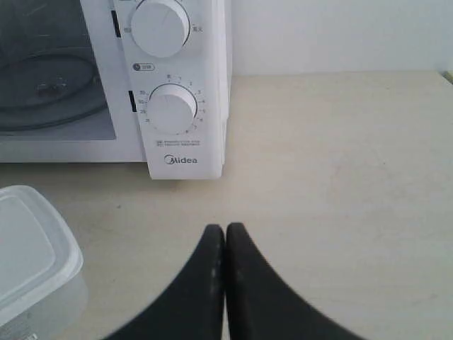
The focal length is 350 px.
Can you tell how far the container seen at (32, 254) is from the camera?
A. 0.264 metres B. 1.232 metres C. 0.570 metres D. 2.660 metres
A. 0.264 metres

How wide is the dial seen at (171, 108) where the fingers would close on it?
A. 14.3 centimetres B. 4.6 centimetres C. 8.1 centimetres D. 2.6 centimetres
B. 4.6 centimetres

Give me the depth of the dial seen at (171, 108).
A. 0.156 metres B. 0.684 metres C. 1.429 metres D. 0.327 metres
D. 0.327 metres

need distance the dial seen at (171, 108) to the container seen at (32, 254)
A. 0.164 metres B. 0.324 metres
A. 0.164 metres

